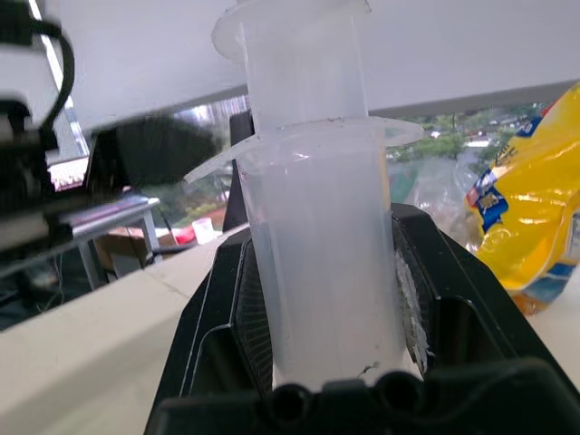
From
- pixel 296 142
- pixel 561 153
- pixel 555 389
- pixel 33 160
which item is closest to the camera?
pixel 555 389

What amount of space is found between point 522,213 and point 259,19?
304 millimetres

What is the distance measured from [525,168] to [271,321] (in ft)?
1.01

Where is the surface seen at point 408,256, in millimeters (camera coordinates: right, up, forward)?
(25, -8, 72)

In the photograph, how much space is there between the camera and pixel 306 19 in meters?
0.07

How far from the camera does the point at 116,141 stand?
0.489 feet

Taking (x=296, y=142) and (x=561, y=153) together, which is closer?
(x=296, y=142)

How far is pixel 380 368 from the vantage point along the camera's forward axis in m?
0.08

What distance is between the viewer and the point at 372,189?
76 millimetres

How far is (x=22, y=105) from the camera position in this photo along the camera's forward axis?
0.426 feet

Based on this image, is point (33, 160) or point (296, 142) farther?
point (33, 160)

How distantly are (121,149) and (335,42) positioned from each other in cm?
10.9

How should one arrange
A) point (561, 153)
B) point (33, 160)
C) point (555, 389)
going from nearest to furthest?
point (555, 389)
point (33, 160)
point (561, 153)

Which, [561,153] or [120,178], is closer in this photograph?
[120,178]

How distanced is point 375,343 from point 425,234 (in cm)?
2.7

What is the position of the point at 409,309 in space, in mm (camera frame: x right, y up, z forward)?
(26, -19, 74)

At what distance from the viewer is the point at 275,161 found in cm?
7.3

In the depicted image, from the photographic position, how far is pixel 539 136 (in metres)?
0.30

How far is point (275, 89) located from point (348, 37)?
0.063 feet

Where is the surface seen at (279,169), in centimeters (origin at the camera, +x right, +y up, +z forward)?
(-0.1, 1.0, 7.3)

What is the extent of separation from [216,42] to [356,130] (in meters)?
0.04

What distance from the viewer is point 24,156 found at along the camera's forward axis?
13.0 cm

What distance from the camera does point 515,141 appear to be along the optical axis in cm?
33.3
